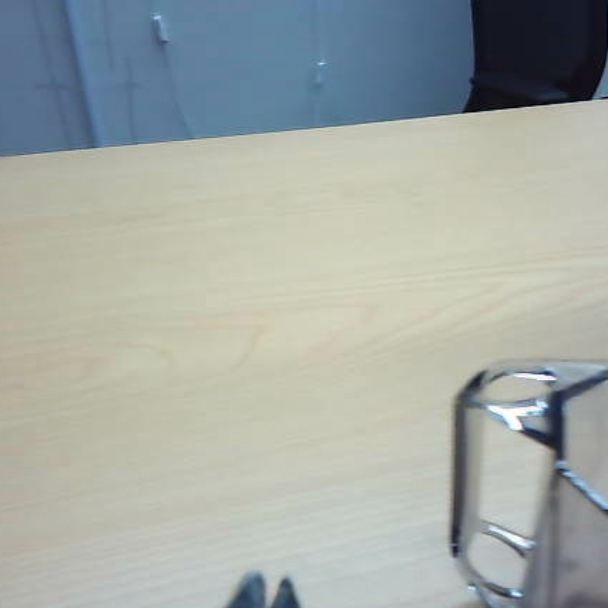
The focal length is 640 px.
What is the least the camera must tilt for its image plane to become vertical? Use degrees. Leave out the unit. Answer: 31
